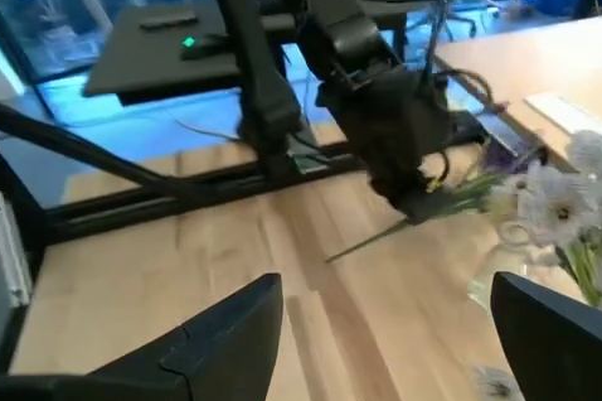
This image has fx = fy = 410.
Sideways move to line up with the purple-blossomed sprig located at column 476, row 191, please.
right by 0.125 m
how far do the fingers have to go forward to get to the purple-blossomed sprig located at column 476, row 191
0.346 m
